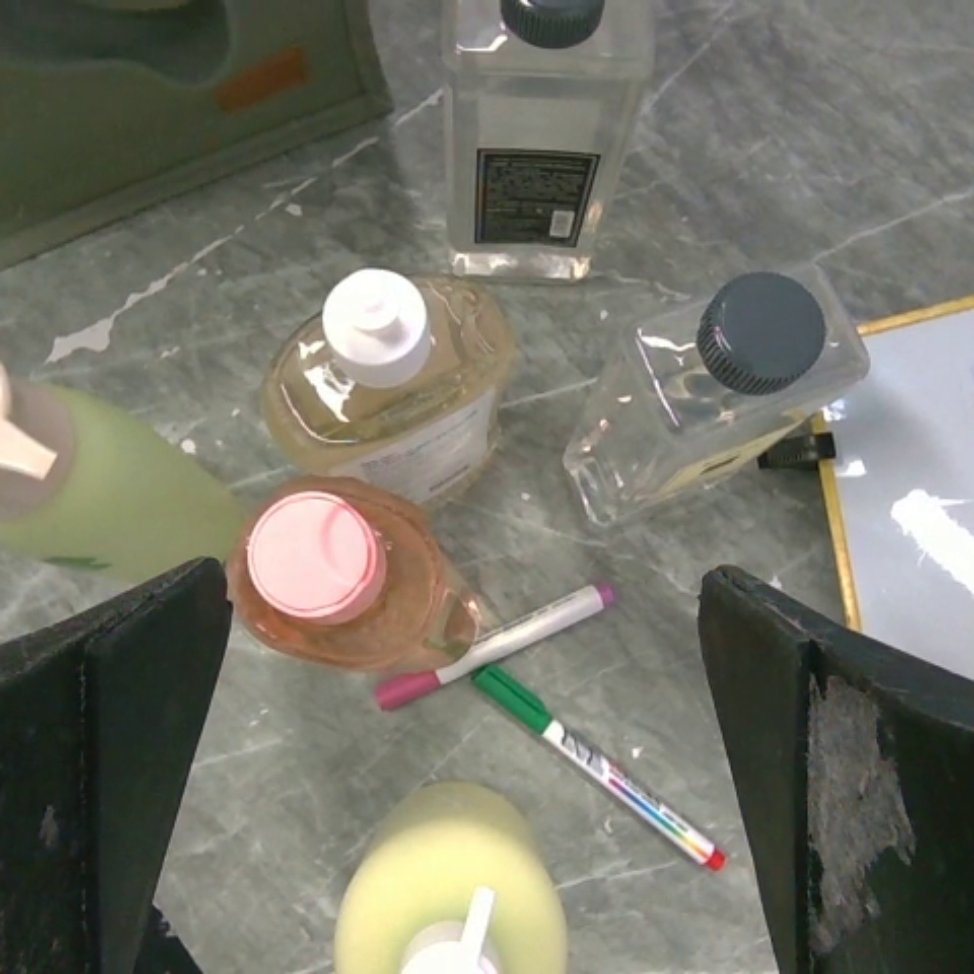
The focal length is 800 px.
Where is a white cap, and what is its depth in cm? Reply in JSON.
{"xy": [372, 315], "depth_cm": 21.9}
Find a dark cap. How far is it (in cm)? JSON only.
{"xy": [759, 339], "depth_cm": 23.5}
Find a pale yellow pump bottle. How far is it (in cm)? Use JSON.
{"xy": [449, 893], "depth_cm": 24.6}
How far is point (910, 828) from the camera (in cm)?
7.9
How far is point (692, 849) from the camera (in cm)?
36.0
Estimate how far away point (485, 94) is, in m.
0.288
